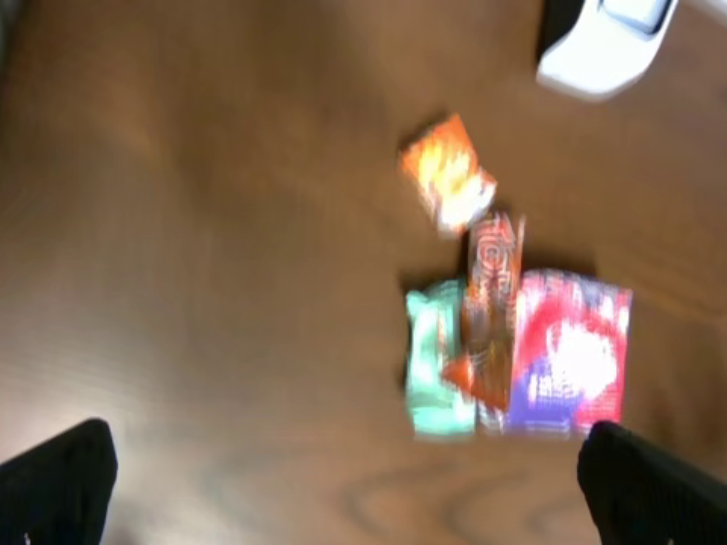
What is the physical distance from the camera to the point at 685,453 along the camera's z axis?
0.542 m

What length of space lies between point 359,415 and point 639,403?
1.027ft

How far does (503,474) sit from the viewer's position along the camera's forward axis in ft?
1.476

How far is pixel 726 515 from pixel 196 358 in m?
0.331

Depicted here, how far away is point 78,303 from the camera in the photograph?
318 mm

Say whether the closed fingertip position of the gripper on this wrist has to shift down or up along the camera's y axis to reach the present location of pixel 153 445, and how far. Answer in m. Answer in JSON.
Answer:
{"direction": "down", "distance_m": 0.088}

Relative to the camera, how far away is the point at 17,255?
0.305 meters

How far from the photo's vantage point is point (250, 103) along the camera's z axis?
363 millimetres

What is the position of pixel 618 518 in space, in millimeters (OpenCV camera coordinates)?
(44, 42, 85)

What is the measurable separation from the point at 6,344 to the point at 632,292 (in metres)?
0.545

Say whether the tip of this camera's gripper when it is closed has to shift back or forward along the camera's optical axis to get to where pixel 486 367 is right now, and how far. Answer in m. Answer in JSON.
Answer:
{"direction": "forward", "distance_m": 0.253}

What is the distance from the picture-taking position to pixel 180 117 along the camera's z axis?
1.129ft

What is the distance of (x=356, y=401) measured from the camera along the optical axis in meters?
0.395

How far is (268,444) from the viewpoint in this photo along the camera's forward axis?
368 millimetres

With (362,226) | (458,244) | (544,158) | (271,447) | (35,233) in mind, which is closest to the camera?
(35,233)

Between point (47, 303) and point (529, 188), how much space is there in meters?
0.403

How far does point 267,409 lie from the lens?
36.7 cm

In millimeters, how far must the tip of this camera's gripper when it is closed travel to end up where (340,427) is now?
308

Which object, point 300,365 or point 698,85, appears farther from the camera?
point 698,85

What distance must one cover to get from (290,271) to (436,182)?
0.438ft

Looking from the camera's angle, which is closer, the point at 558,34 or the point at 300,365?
the point at 300,365

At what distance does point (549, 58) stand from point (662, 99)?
18.1 centimetres

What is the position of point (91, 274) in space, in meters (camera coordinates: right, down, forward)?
(-0.183, 0.001, 0.321)

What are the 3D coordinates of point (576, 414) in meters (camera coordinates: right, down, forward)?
(0.172, 0.115, 0.405)

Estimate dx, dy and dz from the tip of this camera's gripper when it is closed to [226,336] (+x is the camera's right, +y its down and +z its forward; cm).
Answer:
(-9.6, 1.3, 26.1)

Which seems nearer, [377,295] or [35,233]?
[35,233]

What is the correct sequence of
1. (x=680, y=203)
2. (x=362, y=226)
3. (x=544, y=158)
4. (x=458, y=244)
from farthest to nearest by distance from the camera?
(x=680, y=203)
(x=544, y=158)
(x=458, y=244)
(x=362, y=226)
